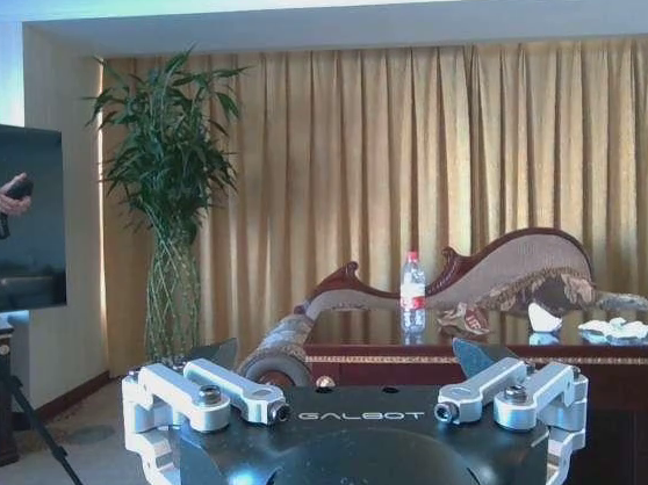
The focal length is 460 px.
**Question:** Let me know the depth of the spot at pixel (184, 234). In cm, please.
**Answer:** Maybe 263.0 cm.

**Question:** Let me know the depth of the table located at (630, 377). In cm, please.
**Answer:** Its depth is about 102.6 cm.

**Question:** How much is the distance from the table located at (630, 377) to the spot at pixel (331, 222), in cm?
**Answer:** That's roughly 234.7 cm.

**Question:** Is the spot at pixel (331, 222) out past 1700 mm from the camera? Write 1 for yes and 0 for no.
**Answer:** 1

